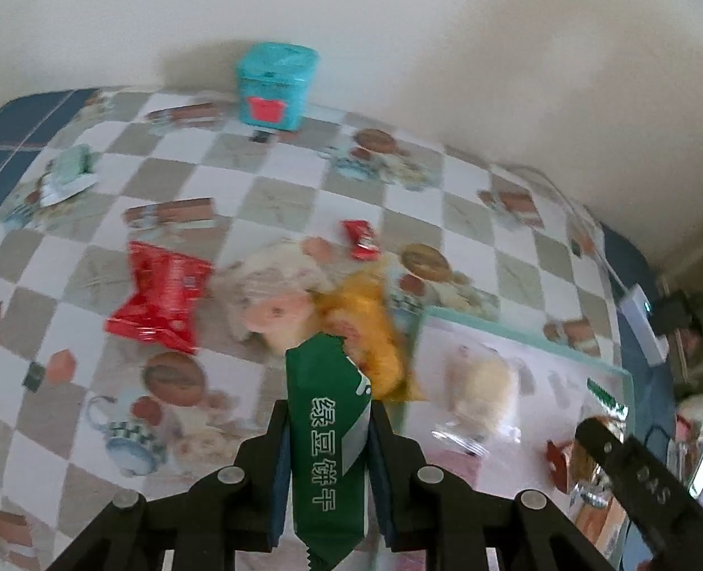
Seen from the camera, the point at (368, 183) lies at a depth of 36 centimeters.
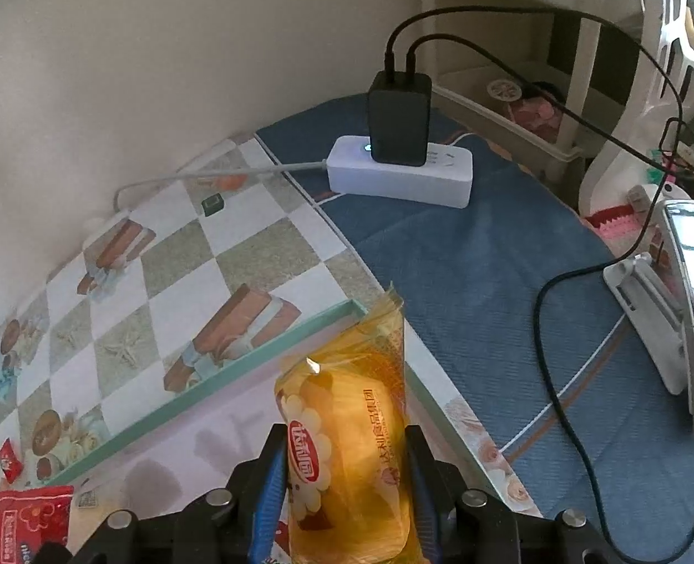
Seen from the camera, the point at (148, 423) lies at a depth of 16 centimeters.
